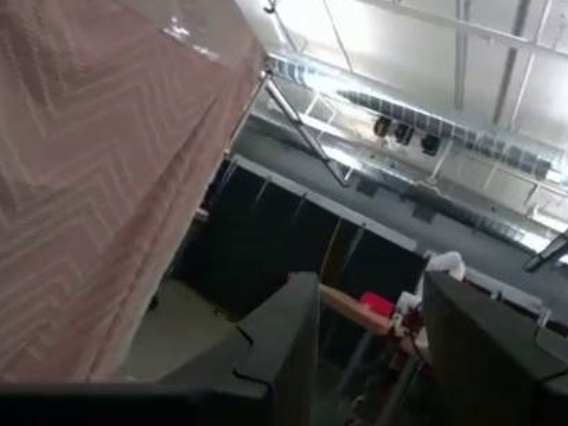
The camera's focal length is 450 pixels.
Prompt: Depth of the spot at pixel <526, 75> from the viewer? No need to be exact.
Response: ~3.2 metres

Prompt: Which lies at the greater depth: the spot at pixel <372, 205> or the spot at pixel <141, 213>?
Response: the spot at pixel <372, 205>

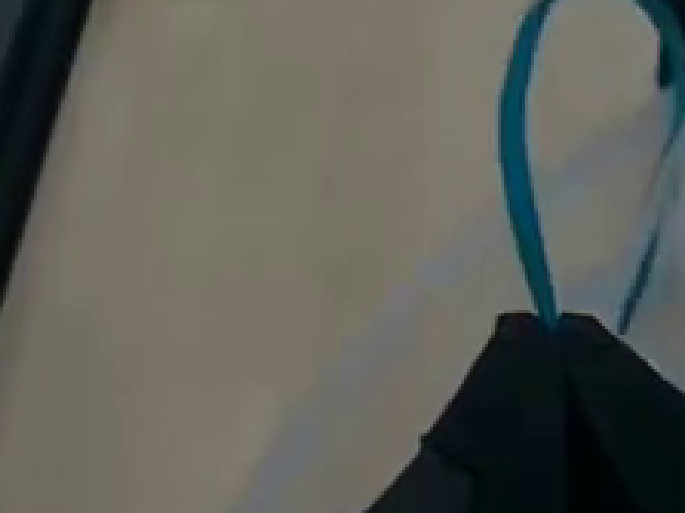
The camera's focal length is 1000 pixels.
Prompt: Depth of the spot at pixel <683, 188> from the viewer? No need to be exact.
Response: ~0.4 metres

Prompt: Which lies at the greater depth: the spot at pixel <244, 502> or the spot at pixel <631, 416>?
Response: the spot at pixel <244, 502>

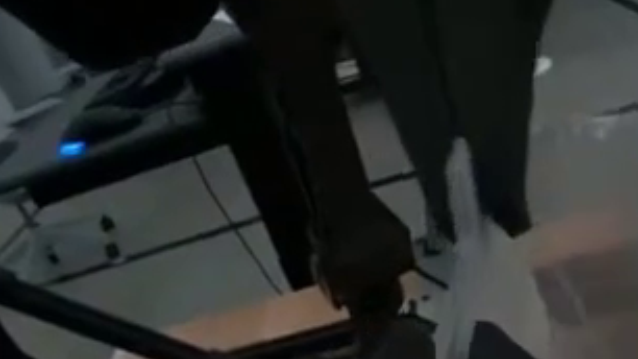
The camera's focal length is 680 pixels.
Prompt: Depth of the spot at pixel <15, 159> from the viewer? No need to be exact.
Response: ~1.1 metres

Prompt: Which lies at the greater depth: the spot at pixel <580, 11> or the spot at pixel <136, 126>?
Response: the spot at pixel <580, 11>

